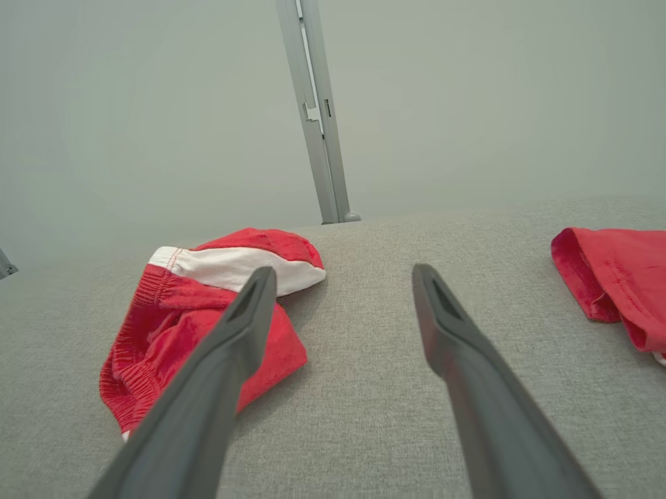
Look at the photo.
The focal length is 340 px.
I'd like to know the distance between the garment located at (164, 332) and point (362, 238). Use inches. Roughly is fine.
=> 10 in.
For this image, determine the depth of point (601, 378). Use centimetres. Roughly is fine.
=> 21 cm.
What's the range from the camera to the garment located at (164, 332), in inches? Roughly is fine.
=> 9 in.
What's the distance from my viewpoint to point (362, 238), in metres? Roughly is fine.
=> 0.43 m.
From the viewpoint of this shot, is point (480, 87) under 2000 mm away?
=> Yep.
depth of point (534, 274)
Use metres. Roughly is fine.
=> 0.31 m.
